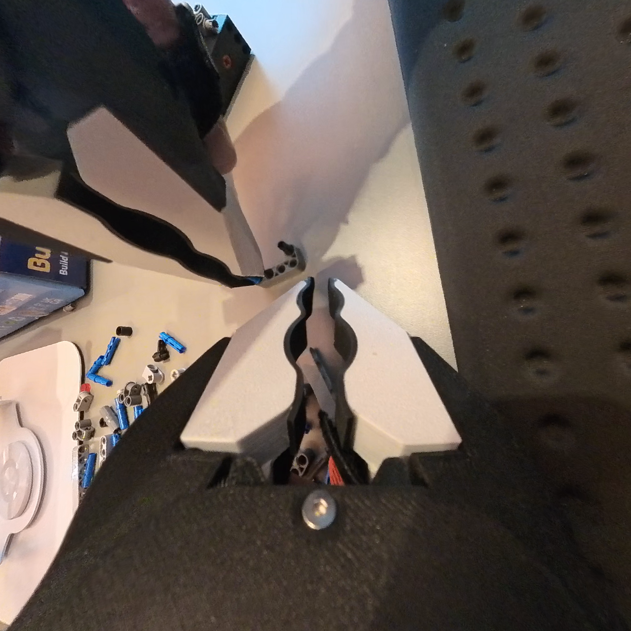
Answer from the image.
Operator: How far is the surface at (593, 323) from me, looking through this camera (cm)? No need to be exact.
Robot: Estimated at 9 centimetres.
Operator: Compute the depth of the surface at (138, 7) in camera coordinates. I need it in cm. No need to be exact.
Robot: Maybe 7 centimetres.
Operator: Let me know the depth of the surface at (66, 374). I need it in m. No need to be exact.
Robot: Roughly 0.25 metres from the viewpoint.
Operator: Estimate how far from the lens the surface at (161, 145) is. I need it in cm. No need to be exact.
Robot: Looks like 8 centimetres.
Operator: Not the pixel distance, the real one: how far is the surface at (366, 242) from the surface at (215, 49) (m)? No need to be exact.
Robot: About 0.17 metres.
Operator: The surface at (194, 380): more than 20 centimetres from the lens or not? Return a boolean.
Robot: false
